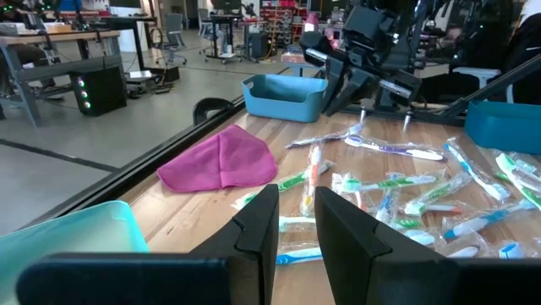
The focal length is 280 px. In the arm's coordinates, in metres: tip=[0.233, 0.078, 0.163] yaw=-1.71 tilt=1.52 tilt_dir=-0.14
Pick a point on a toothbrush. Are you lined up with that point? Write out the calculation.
Toothbrush: at (478, 223)
Spot straight below the gripper: below the image
Offset right in the image ≈ 0.247 m
Offset up in the image ≈ 0.187 m
Image right, in the arm's axes = (cos(yaw), sin(yaw)) = (cos(-1.71), sin(-1.71)) = (-0.139, -0.990)
Image up, in the arm's axes = (-sin(yaw), cos(yaw)) = (0.990, -0.139)
Move = offset right · image right + offset up · image up = 0.247 · (-0.139, -0.990) + 0.187 · (0.990, -0.139) = (0.151, -0.271) m
Target = tip + move = (0.233, 0.078) + (0.151, -0.271) = (0.384, -0.193) m
Length of the move = √(0.151² + (-0.271)²) = 0.310 m
Lined up (within 0.02 m)? 0.310 ≥ 0.02, so no
